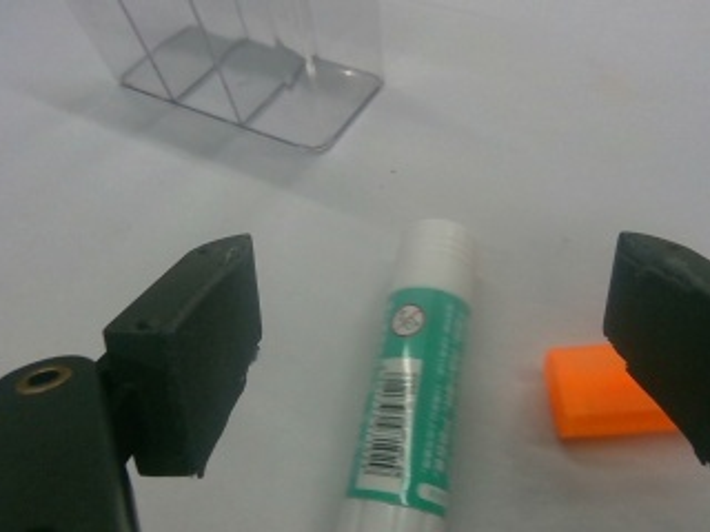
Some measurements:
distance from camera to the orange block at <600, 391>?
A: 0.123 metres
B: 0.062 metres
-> A
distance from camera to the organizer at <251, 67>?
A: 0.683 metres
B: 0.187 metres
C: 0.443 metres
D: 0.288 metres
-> B
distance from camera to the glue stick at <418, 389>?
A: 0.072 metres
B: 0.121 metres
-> B
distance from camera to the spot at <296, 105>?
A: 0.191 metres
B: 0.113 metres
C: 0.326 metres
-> A
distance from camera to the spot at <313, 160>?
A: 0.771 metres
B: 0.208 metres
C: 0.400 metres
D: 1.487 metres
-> B
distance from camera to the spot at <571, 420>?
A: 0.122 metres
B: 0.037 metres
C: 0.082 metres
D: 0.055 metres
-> A
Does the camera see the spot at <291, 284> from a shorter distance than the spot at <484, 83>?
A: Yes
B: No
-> A
